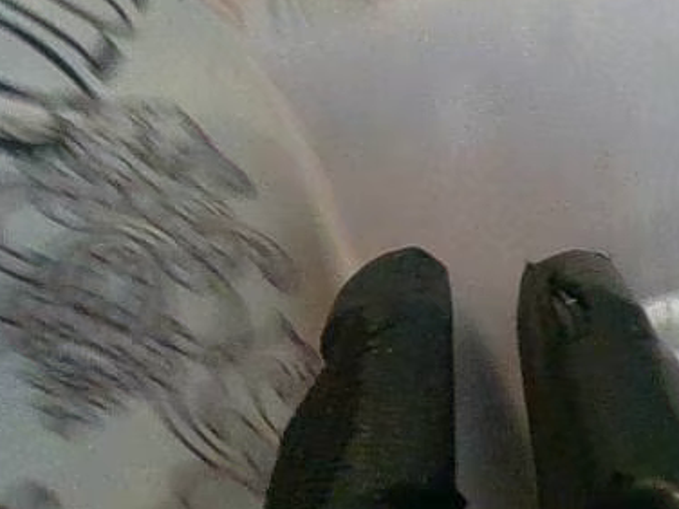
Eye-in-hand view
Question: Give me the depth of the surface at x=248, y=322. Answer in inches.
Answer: 8.1 in

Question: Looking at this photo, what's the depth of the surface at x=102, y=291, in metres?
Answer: 0.185 m

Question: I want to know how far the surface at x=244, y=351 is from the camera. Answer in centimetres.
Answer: 19.8 cm

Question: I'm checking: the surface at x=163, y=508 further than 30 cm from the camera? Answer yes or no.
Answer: no

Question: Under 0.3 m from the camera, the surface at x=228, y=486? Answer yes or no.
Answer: yes

